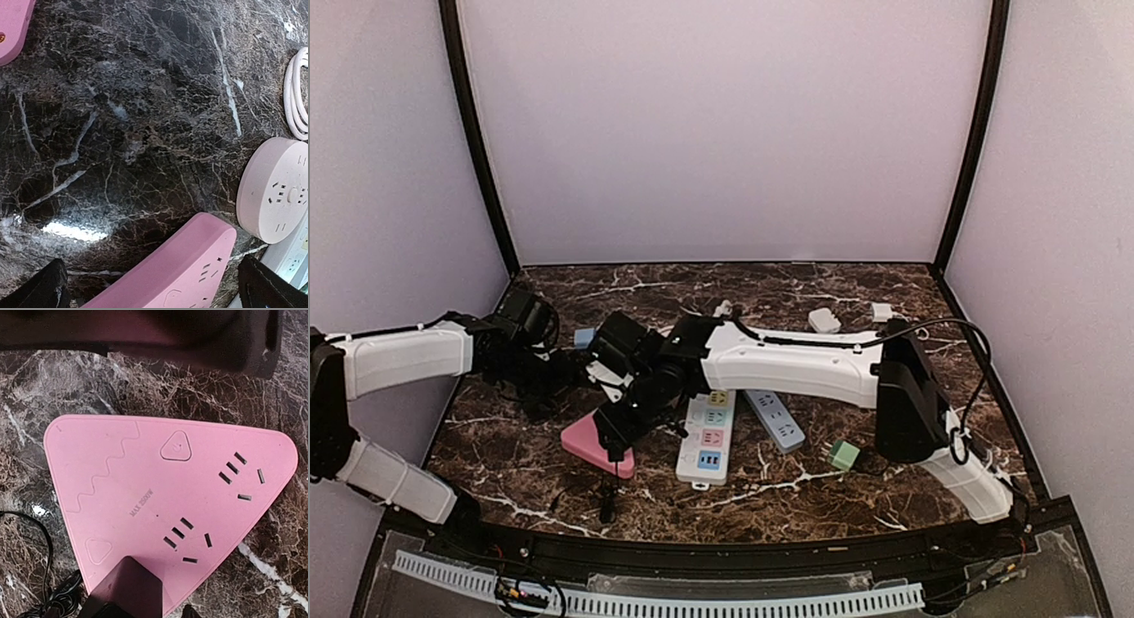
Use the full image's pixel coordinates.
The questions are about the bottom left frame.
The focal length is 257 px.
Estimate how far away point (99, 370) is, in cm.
17.7
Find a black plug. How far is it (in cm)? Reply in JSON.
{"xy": [116, 616], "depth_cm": 7.8}
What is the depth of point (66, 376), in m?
0.18
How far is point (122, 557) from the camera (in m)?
0.12
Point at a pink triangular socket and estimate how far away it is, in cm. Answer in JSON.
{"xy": [172, 497], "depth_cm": 12.1}
